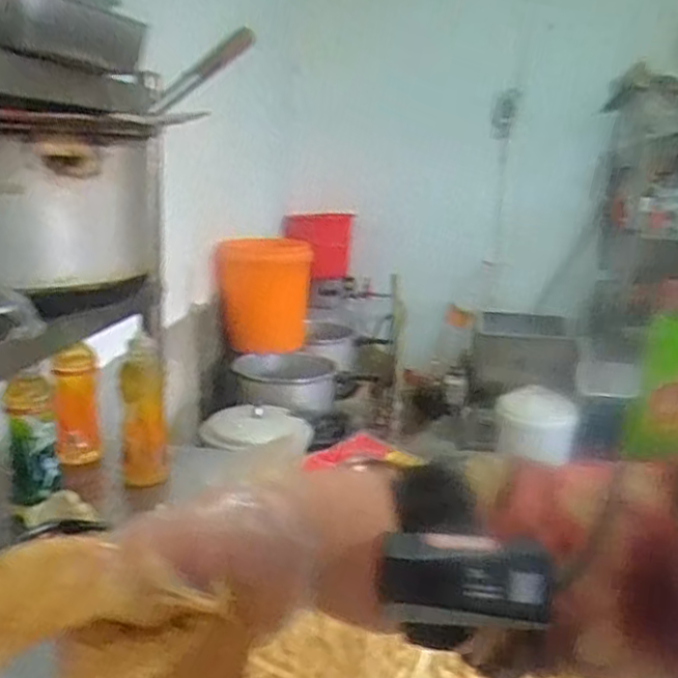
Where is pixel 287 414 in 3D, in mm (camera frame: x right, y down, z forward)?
(-144, 211, 1984)

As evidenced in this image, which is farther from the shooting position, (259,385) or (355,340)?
(355,340)

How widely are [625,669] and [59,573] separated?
0.797 ft

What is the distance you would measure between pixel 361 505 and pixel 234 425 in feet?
5.12

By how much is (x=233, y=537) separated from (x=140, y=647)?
0.05 metres

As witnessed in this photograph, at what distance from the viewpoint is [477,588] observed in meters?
0.27

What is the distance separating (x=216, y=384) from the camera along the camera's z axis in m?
2.30

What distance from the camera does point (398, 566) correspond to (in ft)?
0.88

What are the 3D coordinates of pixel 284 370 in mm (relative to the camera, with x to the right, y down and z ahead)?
(-181, 105, 2348)

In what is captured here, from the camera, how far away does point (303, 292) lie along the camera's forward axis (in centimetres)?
233.6

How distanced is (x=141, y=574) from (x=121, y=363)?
0.82m

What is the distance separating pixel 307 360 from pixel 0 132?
1706 millimetres

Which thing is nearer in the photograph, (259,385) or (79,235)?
(79,235)

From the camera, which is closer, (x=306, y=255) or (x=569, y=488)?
(x=569, y=488)

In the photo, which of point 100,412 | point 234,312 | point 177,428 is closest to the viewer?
point 100,412

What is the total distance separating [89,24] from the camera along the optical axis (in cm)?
72.7

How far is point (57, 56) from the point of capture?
73.3 cm

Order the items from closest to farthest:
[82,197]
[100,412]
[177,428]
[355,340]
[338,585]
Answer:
[338,585], [82,197], [100,412], [177,428], [355,340]

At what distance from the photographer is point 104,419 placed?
1.08 m

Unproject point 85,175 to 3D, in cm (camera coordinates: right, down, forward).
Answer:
(-27.6, -17.8, 76.9)

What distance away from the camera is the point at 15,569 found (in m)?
0.24

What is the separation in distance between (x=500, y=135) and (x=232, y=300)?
1125 mm

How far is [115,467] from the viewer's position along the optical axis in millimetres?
1057
